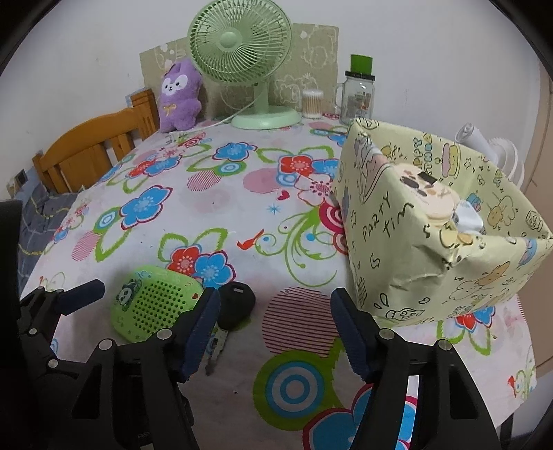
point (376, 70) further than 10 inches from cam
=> yes
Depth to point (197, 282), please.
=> 15.9 centimeters
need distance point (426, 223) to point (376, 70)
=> 62.8 centimeters
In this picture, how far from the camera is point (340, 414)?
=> 9.4 centimeters
